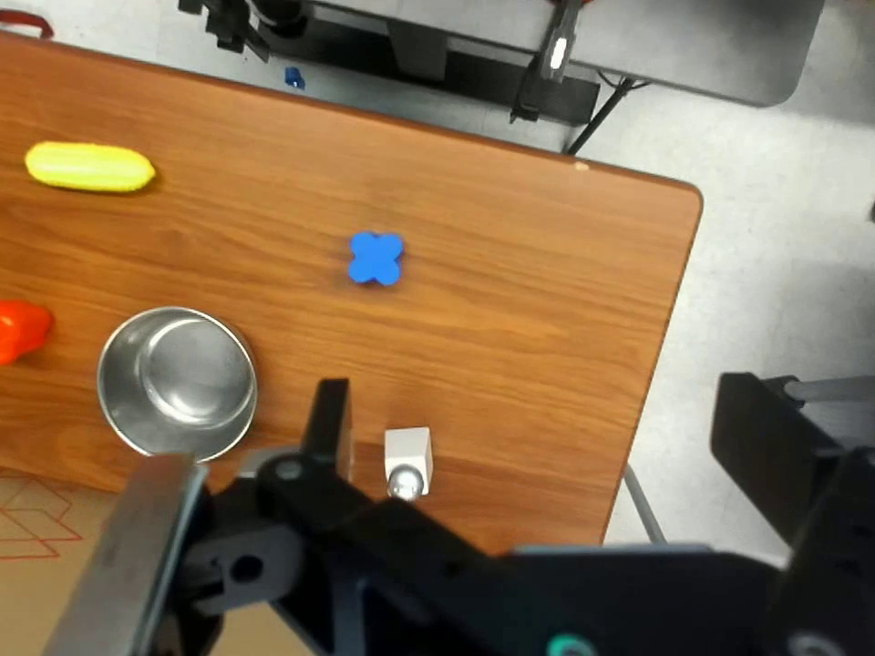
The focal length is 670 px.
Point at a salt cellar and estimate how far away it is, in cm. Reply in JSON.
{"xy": [408, 448], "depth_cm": 49.8}
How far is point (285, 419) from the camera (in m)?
0.538
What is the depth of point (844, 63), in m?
1.177
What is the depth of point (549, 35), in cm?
49.0
